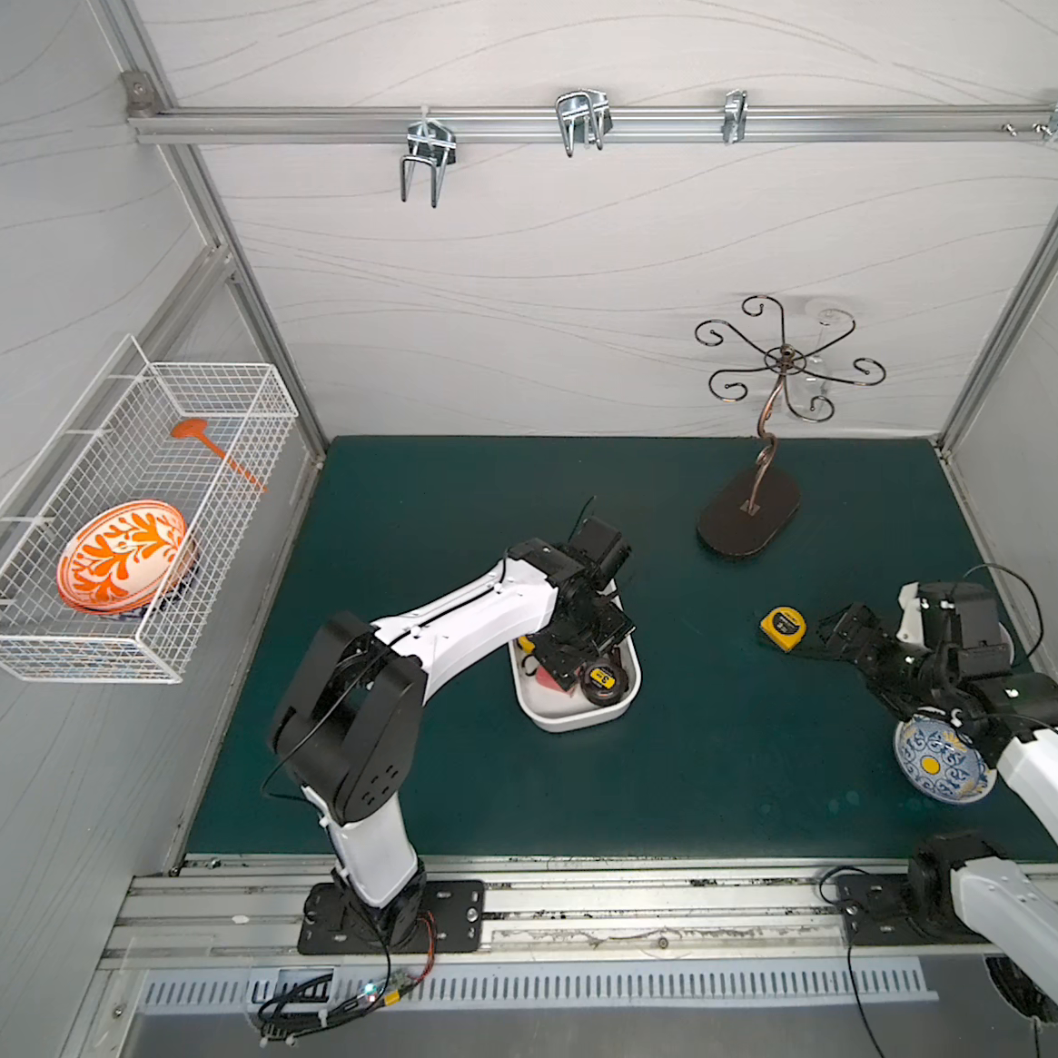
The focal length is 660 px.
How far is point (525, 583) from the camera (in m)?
0.61
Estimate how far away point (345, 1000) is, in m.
0.69
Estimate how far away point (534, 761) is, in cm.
86.1
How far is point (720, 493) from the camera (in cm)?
112.8
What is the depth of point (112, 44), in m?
0.74
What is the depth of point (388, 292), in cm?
102.6
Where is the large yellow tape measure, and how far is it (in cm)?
(783, 625), 96.9 cm
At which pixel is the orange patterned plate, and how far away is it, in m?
(125, 551), 0.650 m
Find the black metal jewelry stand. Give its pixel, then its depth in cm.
(749, 516), 111.0 cm
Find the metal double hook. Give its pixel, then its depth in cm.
(430, 140), 79.6 cm
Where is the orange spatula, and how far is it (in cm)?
(186, 427), 79.8 cm
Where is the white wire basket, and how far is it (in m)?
(103, 558), 0.640 m
